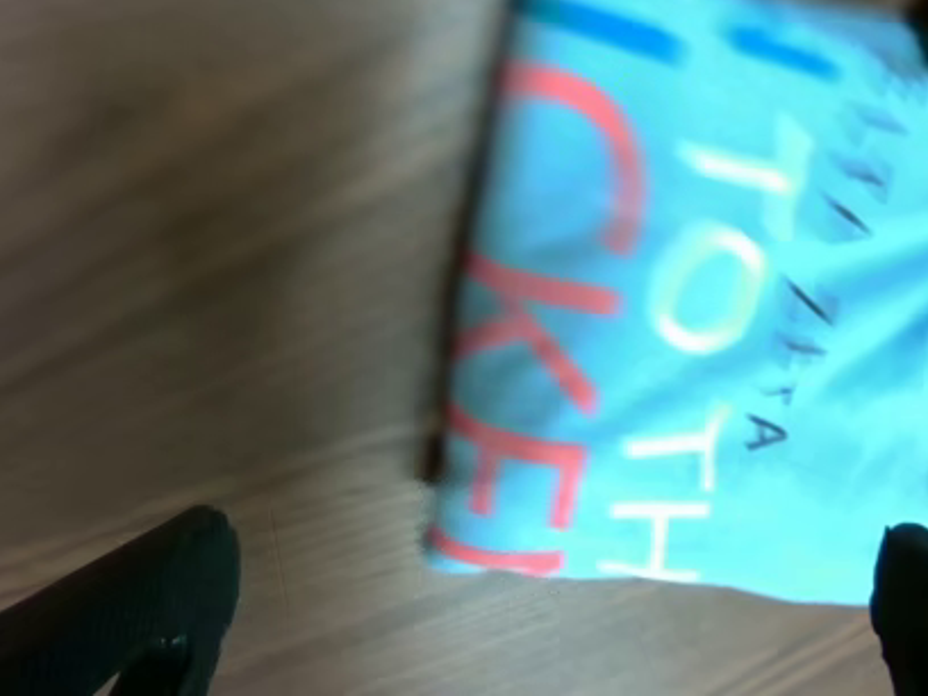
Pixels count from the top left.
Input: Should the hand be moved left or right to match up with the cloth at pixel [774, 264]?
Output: right
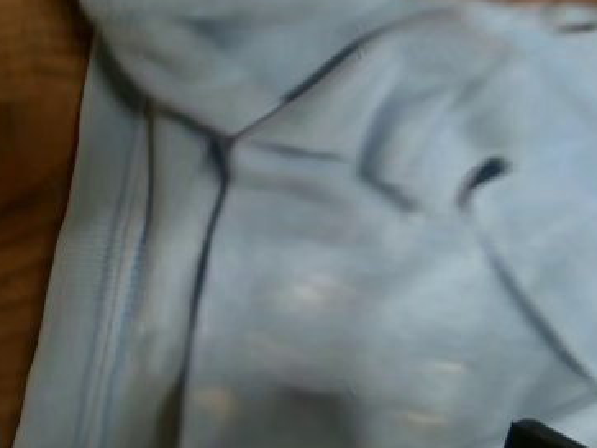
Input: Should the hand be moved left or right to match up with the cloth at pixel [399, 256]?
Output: right
